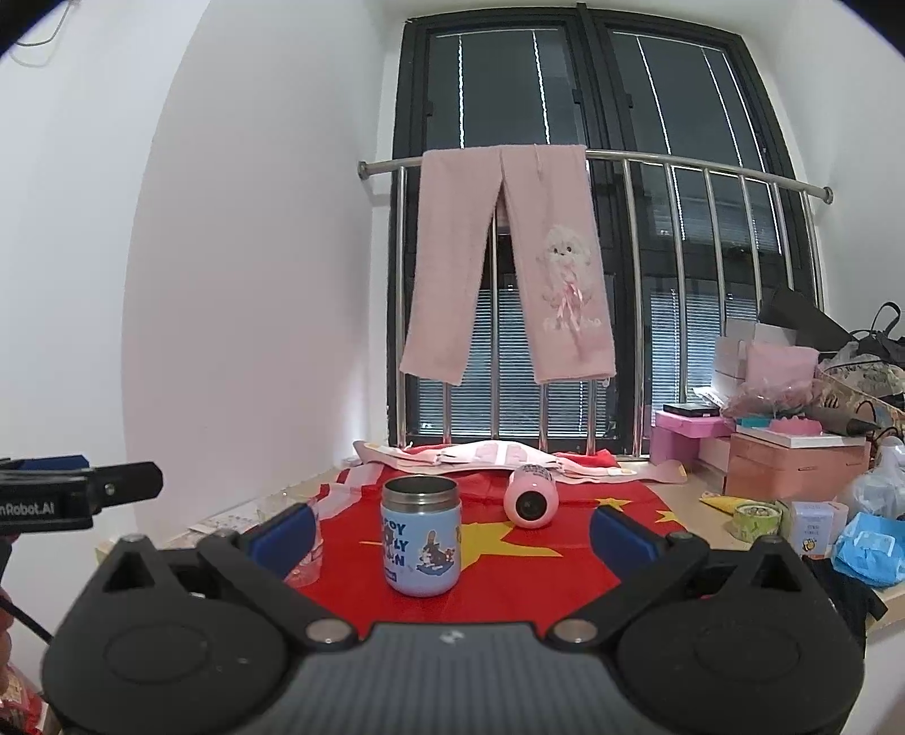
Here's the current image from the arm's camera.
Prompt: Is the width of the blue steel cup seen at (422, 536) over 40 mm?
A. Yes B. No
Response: A.

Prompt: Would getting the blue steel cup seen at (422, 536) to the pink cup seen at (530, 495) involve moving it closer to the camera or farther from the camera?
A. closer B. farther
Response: B.

